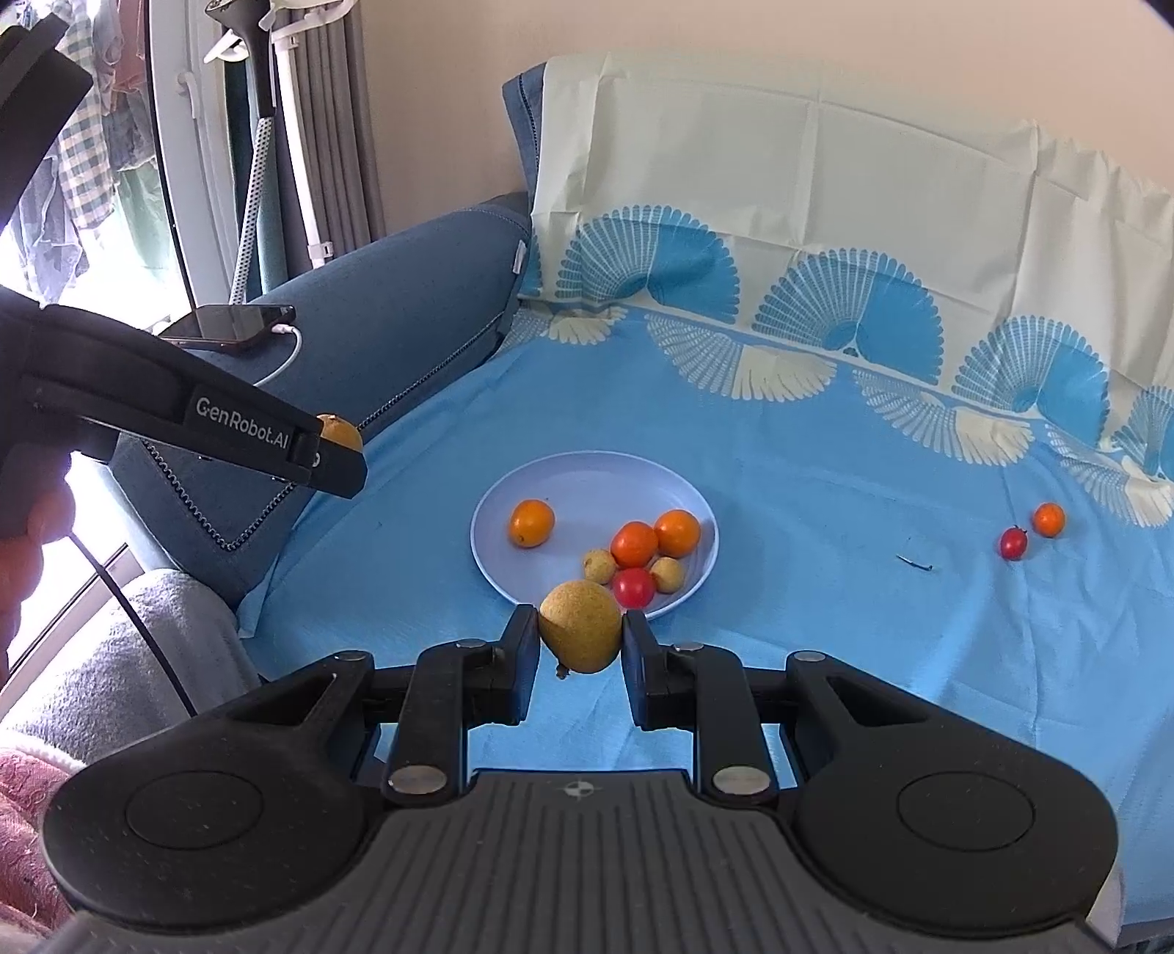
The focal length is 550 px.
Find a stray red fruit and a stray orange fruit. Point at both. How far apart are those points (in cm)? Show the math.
Stray red fruit: pixel (1012, 544), depth ≈ 41.0 cm
Stray orange fruit: pixel (679, 531), depth ≈ 42.3 cm
Difference in the image plane ≈ 34.1 cm
Depth difference = 42.3 − 41.0 = 1.3 cm
Total distance = √(difference in the image plane² + depth difference²) = √(34.1² + 1.3²) = 34.1 cm
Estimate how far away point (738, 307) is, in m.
0.701
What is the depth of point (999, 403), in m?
0.591
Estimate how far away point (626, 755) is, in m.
0.311
